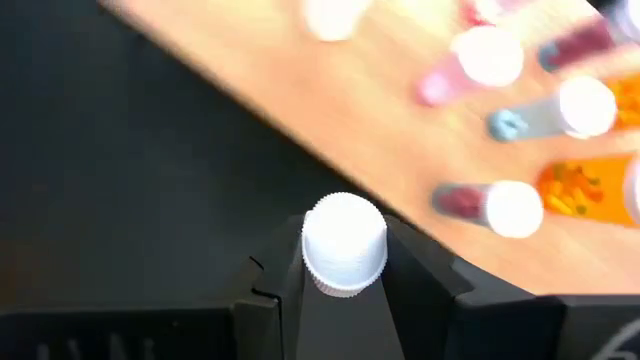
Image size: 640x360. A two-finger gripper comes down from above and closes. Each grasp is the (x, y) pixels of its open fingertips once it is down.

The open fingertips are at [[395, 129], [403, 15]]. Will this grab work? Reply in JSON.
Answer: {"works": false, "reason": "misses"}

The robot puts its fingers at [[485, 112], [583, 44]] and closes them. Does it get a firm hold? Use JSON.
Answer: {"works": false, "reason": "slips"}

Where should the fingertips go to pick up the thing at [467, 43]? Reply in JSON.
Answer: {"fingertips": [[435, 35], [477, 115]]}

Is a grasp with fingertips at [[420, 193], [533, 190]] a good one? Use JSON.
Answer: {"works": true}

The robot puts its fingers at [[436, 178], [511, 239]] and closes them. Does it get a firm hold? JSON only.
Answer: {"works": true}

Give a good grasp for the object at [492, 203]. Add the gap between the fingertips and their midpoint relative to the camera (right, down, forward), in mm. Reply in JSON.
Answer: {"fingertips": [[468, 149], [481, 260]], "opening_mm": 62, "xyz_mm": [86, 14, 179]}

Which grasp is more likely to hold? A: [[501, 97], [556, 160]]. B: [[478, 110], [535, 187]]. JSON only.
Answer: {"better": "A", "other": "slips"}

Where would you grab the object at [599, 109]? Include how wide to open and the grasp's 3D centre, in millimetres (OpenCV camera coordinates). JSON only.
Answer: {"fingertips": [[531, 75], [548, 160]], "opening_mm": 50, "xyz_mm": [126, -35, 184]}

